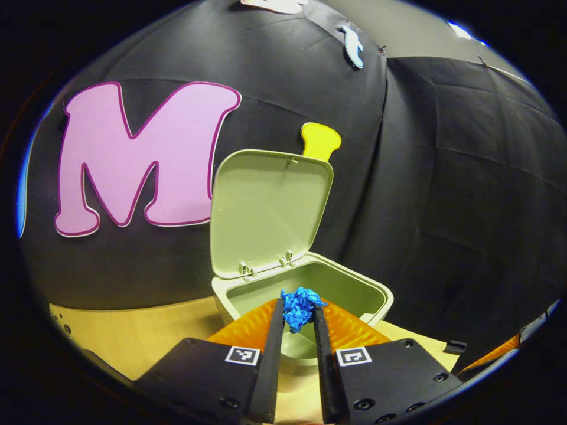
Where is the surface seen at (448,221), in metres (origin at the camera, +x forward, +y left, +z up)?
(0.524, -0.632, -0.032)

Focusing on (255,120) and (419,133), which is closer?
(255,120)

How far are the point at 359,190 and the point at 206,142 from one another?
59.8cm

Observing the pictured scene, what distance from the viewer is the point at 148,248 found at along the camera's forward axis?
291mm

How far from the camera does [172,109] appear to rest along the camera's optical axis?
227mm

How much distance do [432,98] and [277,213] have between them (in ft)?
2.968

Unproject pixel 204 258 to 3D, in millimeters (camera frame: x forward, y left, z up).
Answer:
(384, 176, -115)

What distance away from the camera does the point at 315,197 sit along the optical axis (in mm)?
293

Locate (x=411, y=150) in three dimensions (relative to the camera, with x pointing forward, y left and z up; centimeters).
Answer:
(60.2, -51.0, 29.1)

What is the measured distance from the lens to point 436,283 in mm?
546

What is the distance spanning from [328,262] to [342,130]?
44.7 centimetres

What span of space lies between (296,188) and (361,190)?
0.531 meters

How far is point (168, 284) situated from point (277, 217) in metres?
0.320

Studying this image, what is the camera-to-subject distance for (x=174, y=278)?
35.0 centimetres

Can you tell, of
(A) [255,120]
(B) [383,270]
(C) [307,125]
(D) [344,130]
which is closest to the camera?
(A) [255,120]

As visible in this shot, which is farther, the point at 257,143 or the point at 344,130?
the point at 344,130

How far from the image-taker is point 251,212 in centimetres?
23.5

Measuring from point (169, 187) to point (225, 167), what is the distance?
0.165 m

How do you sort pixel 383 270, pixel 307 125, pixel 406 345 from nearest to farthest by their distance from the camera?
pixel 406 345 < pixel 307 125 < pixel 383 270

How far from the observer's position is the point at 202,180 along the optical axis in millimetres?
318

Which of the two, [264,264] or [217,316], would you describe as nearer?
[264,264]

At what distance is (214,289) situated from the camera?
21.5cm

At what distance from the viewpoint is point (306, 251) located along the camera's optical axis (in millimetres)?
336
